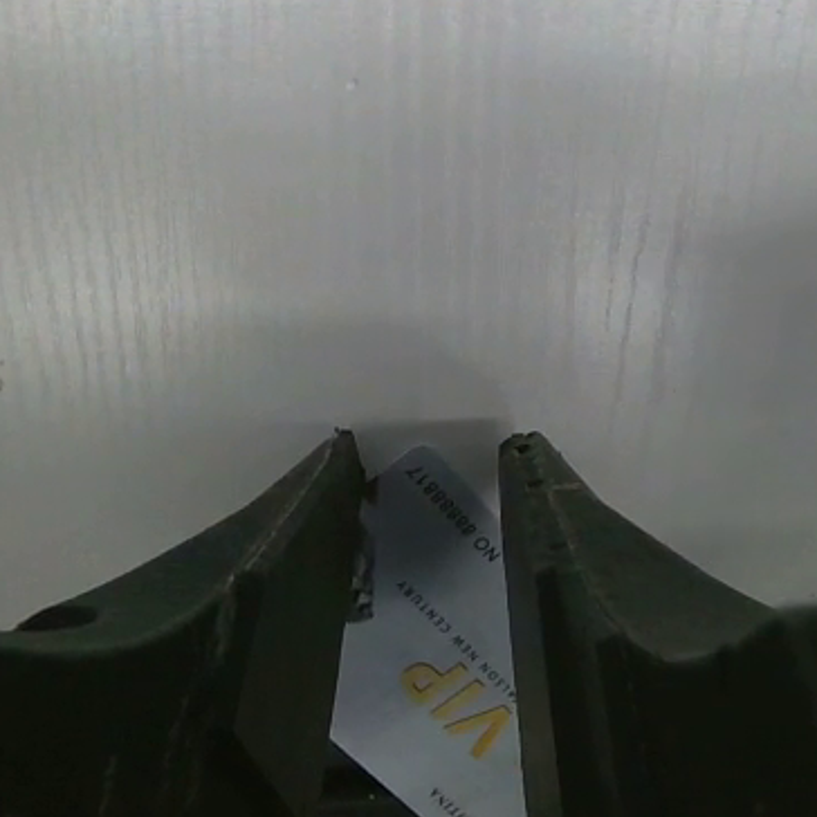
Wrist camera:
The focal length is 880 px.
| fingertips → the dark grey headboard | No dark grey headboard visible. |
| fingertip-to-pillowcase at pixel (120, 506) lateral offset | No pillowcase visible. |
